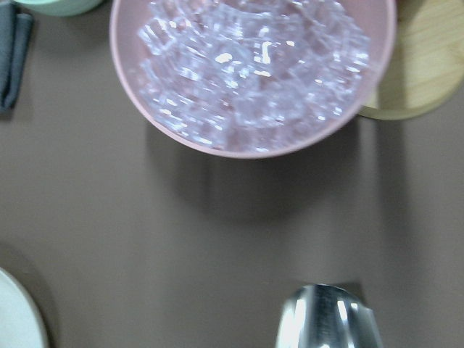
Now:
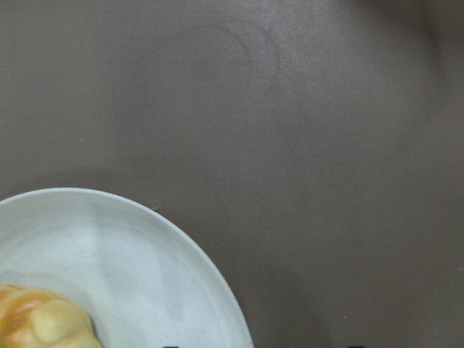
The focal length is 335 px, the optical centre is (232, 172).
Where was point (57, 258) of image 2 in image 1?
out of view
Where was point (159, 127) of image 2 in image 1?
[18, 212]
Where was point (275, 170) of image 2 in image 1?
[71, 253]
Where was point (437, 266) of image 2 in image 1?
[137, 328]
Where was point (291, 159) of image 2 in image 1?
[80, 249]
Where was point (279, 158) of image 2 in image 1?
[75, 247]
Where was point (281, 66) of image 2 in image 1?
[90, 194]
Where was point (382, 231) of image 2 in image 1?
[115, 301]
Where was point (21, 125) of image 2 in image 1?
out of view
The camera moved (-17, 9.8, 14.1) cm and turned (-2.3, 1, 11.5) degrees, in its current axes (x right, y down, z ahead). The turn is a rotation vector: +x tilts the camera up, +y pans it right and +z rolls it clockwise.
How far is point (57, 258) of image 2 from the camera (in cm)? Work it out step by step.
Same point in image 1: out of view, so can't triangulate
Estimated depth ≈ 19.1 cm
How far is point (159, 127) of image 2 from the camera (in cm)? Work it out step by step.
Same point in image 1: (18, 212)
Lens distortion: small
Corrected for the turn = (18, 212) rotated by (2.3, -1, -11.5) degrees = (22, 241)
Disparity in x = 22 - 159 = -137 px
Pixels from centre = 22 - 232 = -210 px
Depth = (focal length · move right - pixels from centre · move ahead) / disparity = (335 · (-17) - (-210) · 14.1) / (-137) = (-5695 - (-2961)) / (-137) = -2734 / (-137) = 20.0 cm
